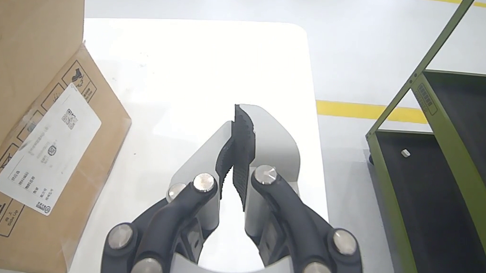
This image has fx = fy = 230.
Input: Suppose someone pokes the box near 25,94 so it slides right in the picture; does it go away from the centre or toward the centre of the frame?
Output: toward the centre
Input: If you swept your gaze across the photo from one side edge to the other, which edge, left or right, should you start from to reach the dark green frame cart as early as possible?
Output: right
